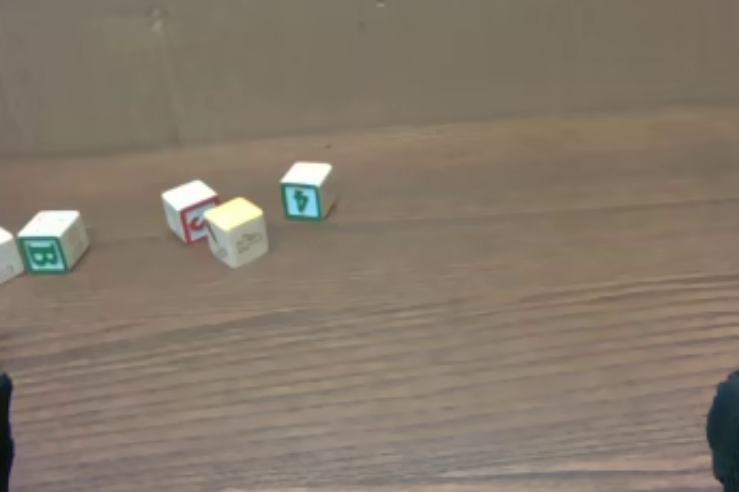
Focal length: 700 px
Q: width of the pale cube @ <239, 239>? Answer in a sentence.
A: I'd estimate 1.5 inches.
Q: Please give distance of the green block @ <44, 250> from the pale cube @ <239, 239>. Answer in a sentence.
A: That's roughly 5.2 inches.
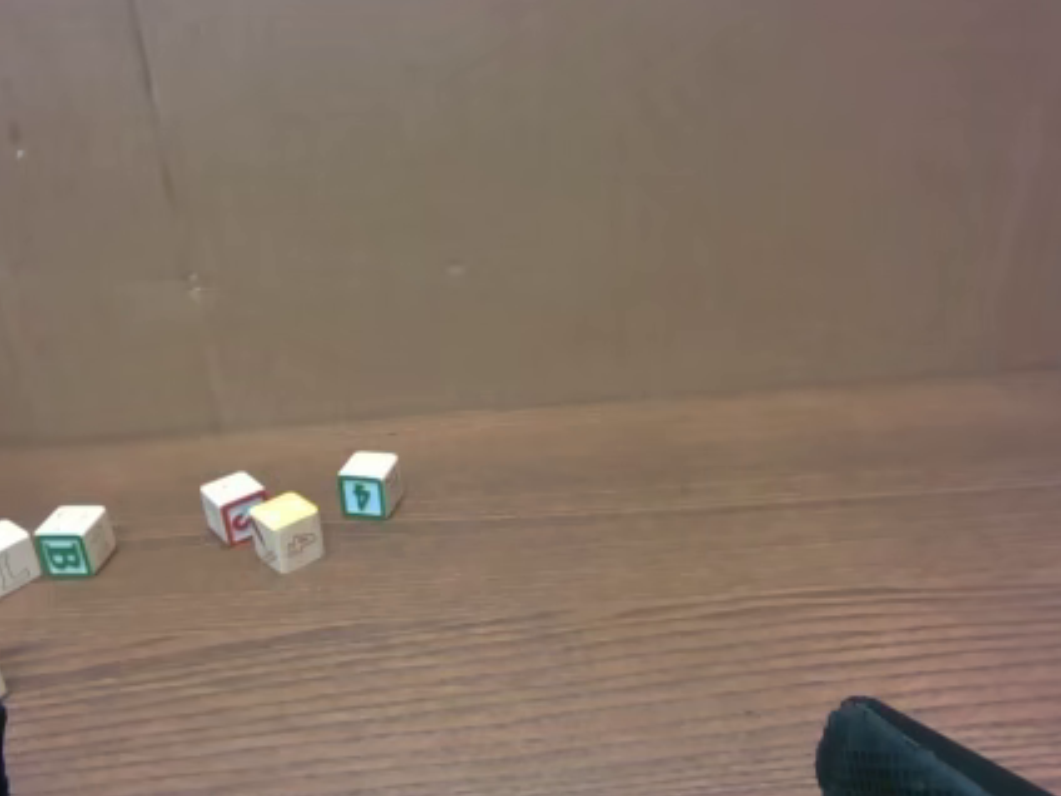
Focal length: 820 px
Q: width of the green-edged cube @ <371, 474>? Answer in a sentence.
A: I'd estimate 1.6 inches.
